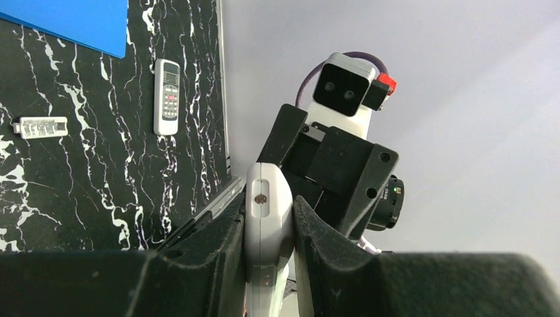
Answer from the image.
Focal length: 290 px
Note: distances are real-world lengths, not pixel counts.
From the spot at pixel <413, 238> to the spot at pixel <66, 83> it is 82.9 cm.
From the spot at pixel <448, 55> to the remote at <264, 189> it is 65.8 cm.
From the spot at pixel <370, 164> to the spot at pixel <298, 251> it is 13.3 cm.
